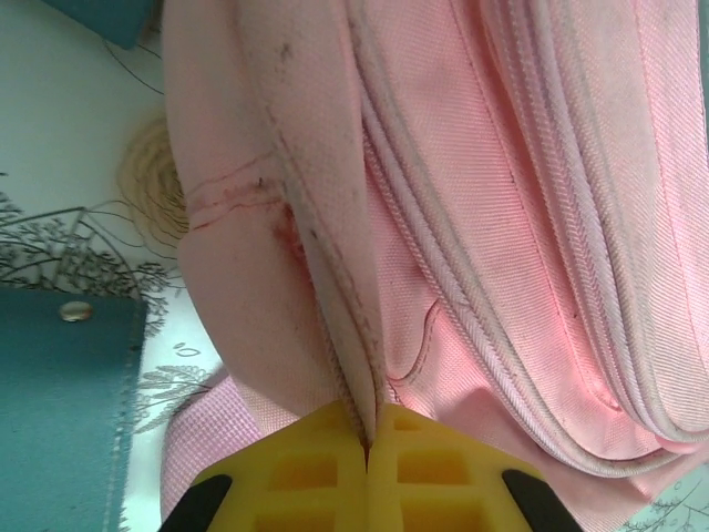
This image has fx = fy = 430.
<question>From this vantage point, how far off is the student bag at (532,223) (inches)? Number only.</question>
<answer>4.4</answer>
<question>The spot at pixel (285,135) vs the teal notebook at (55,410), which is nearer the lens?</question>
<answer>spot at pixel (285,135)</answer>
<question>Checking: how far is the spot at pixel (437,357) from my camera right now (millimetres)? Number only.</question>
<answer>118</answer>
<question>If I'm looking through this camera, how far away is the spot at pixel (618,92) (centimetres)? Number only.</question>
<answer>9.8</answer>
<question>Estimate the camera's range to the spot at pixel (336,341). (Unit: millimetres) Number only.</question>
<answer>81</answer>
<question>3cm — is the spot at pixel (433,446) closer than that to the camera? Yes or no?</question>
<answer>no</answer>
